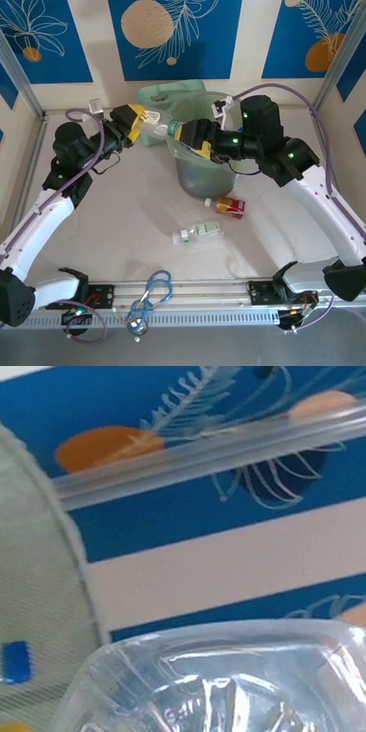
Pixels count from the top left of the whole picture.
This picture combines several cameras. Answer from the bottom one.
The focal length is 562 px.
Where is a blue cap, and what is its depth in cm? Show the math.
Position in the image: (16, 660)
Edges: (17, 641), (17, 682)
Span in the image = 682 - 641 = 41 px
Actual span ≈ 2.9 cm
Depth = focal length * actual span / span in the image = 562 * 2.9 / 41 = 39.8 cm
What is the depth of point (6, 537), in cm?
38.1
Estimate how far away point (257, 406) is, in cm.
80.6
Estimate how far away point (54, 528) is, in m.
0.389
